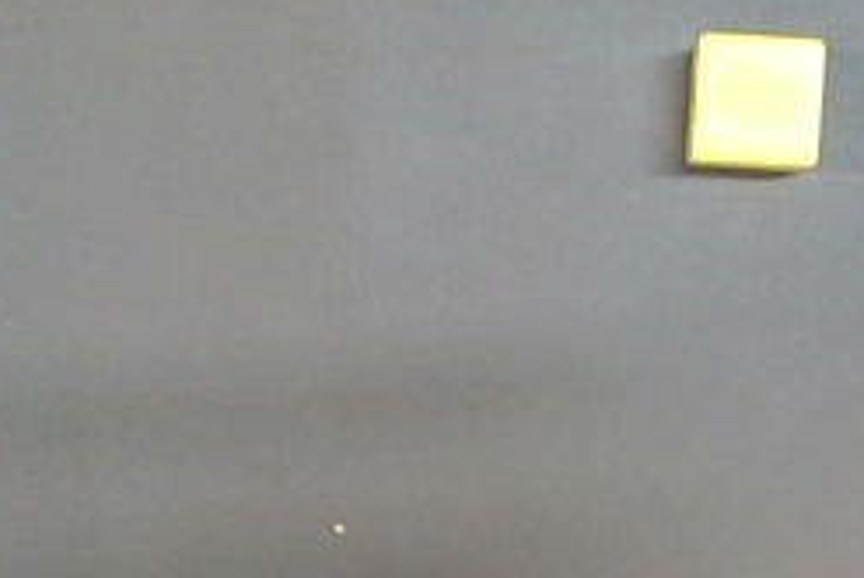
> How broad is the yellow block at <753, 103>, in centimeters? Roughly is fine.
approximately 5 cm
> i need the depth for the yellow block at <753, 103>
In centimeters, please. Roughly is fine.
approximately 53 cm
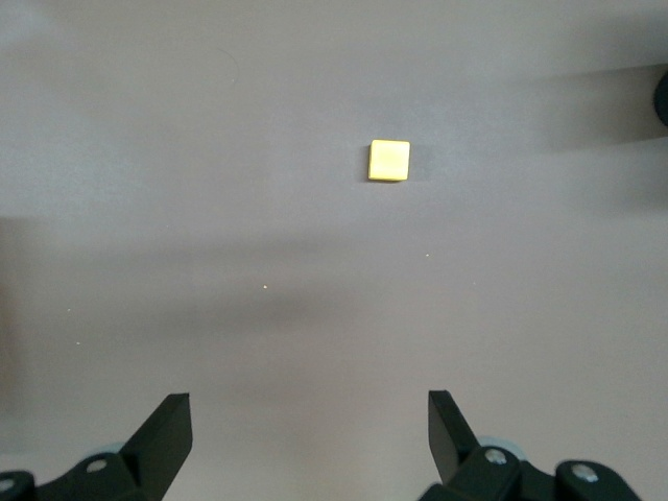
> i need the depth for the yellow block at <388, 159>
In centimeters, please. Roughly is fine.
approximately 53 cm
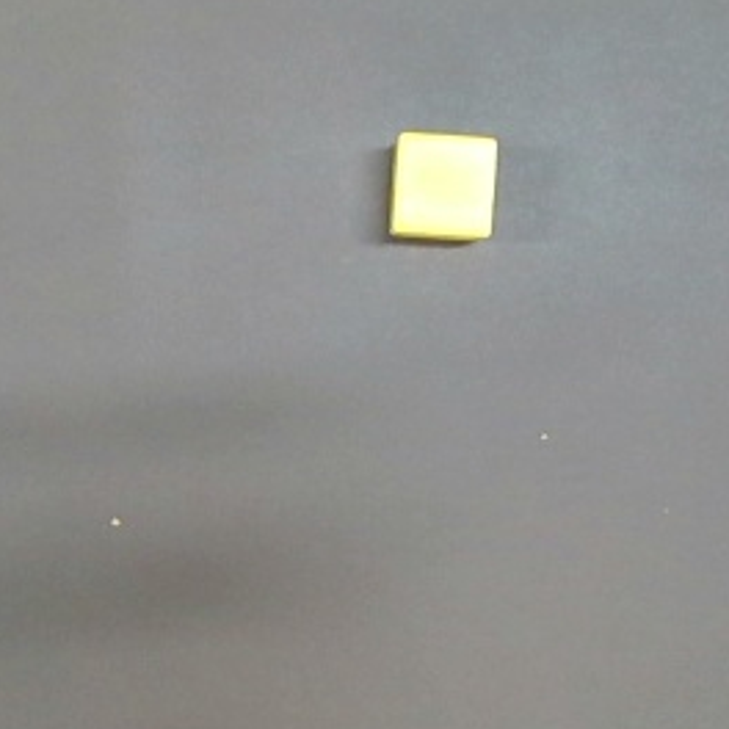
> i need the depth for the yellow block at <443, 172>
In centimeters, please. Roughly is fine.
approximately 53 cm
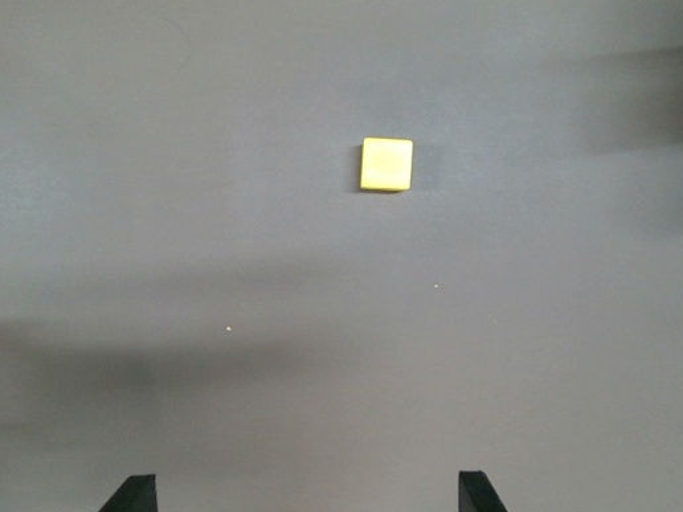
> i need the depth for the yellow block at <387, 158>
In centimeters, please. Roughly is fine.
approximately 52 cm
